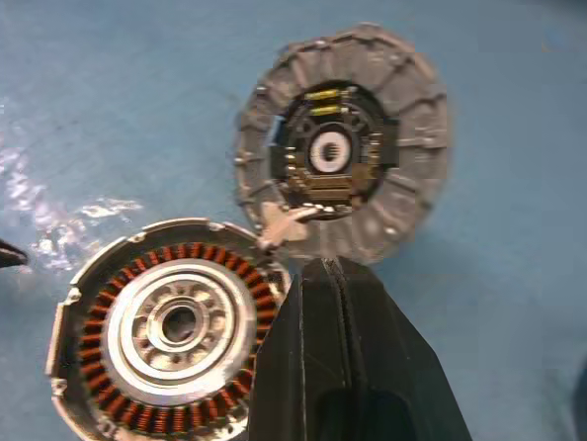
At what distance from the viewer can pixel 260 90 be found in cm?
17.5

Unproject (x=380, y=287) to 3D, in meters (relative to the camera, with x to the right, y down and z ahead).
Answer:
(0.018, 0.014, 0.081)

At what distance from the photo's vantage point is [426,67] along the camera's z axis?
0.138m

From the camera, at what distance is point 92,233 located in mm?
224

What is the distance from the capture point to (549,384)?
0.592ft

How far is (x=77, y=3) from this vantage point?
369 mm

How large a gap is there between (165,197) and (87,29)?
216mm

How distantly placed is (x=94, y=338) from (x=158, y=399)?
38 mm

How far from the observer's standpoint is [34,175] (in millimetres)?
247

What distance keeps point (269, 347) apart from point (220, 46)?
1.036 ft

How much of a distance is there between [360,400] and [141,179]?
224 mm

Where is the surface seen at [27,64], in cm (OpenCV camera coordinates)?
(-21.8, -12.8, 31.4)

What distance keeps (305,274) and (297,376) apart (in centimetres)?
2.9

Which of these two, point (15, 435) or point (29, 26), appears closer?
point (15, 435)

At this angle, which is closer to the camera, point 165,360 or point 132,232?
point 165,360

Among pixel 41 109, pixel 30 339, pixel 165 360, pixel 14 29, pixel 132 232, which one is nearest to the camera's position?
pixel 165 360

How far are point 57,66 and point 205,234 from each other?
23.9 cm

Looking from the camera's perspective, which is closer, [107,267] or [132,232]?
[107,267]

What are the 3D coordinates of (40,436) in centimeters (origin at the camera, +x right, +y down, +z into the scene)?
(-10.8, 9.2, 16.1)

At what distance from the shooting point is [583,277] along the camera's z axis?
213mm

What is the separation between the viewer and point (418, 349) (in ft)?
0.221

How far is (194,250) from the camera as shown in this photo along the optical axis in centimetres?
18.2

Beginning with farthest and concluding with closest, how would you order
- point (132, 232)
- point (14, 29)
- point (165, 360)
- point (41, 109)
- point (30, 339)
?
point (14, 29) → point (41, 109) → point (132, 232) → point (30, 339) → point (165, 360)
